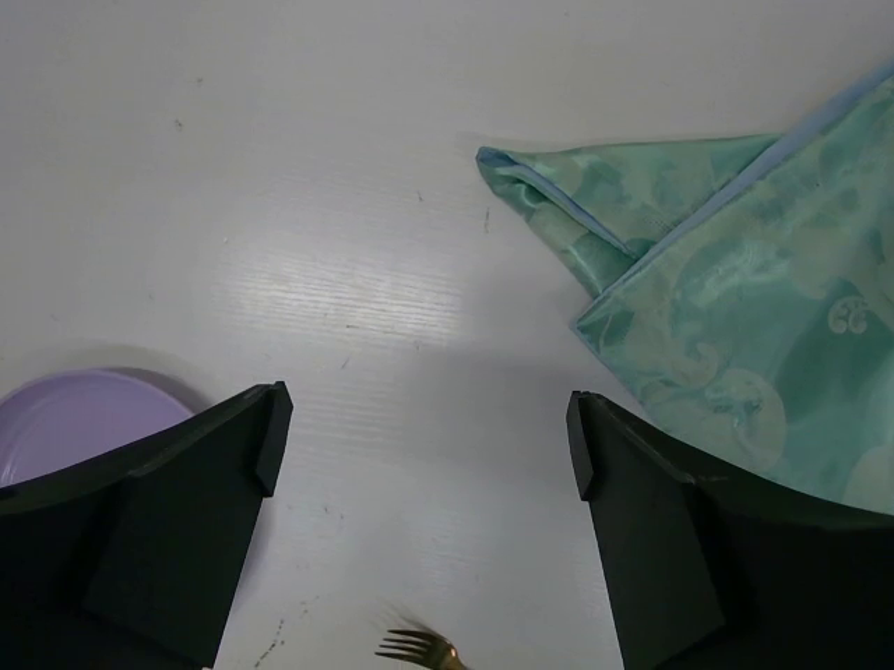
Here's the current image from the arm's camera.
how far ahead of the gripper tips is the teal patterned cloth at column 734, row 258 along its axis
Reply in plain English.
18 cm along the approach axis.
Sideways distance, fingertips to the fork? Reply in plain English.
Around 1 cm to the left.
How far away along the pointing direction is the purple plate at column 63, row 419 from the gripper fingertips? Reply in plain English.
Roughly 11 cm.
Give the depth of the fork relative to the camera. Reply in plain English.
I'd say 37 cm.
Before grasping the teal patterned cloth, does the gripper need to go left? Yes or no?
no
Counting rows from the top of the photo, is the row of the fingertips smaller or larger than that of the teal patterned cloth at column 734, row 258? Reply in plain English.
The row number is larger for the fingertips.
